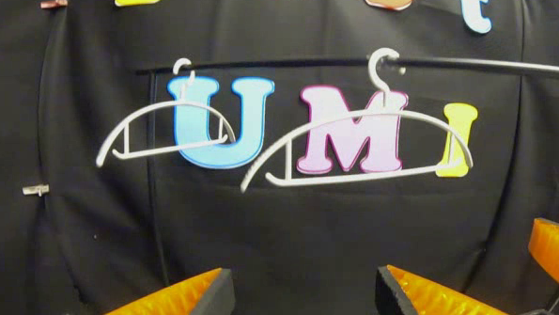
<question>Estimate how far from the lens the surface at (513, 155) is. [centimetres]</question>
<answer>Around 97.6 centimetres.</answer>
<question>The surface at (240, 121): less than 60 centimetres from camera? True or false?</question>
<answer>False.</answer>
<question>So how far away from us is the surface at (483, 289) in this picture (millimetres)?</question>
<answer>Around 1058 millimetres.</answer>
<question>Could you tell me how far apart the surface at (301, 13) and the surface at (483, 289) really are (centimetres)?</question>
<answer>Around 154.9 centimetres.</answer>
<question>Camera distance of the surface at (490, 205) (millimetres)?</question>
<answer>Around 1015 millimetres.</answer>
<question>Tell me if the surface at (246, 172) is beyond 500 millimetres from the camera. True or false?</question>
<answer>True.</answer>
